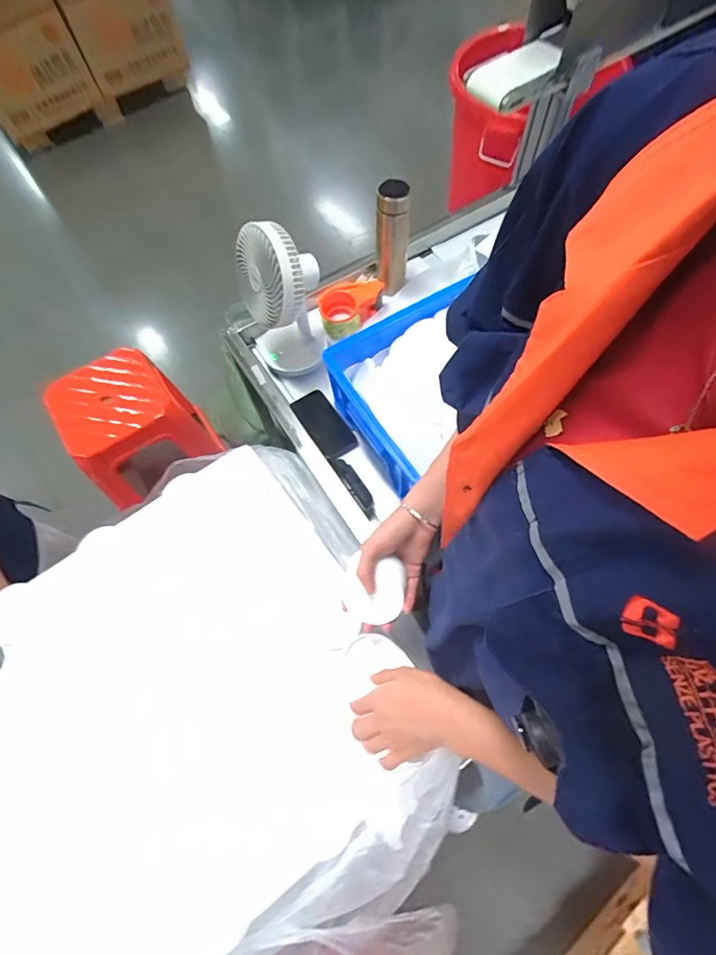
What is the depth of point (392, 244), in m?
0.847
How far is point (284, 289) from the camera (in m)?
0.759
